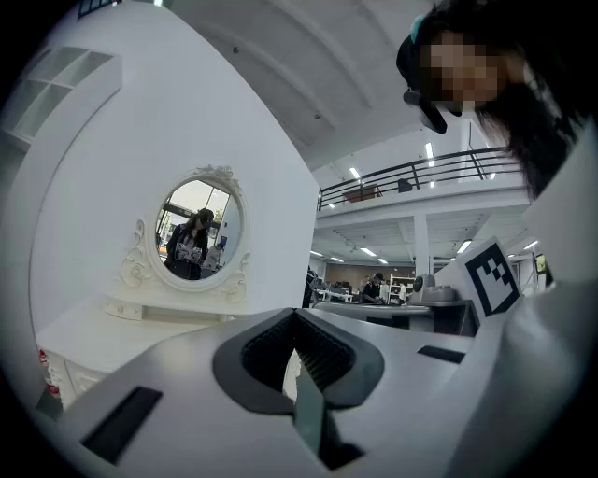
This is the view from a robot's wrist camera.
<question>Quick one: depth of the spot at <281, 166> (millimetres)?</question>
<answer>It's roughly 1043 mm from the lens.</answer>
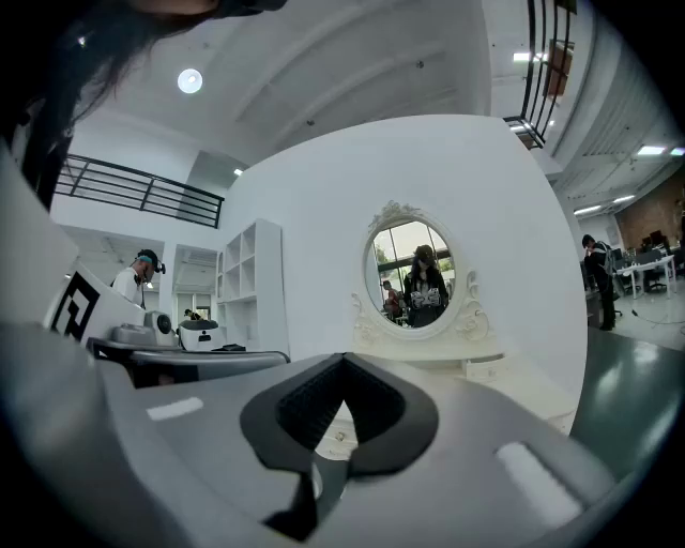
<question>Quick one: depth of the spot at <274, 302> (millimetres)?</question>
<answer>It's roughly 1176 mm from the lens.</answer>
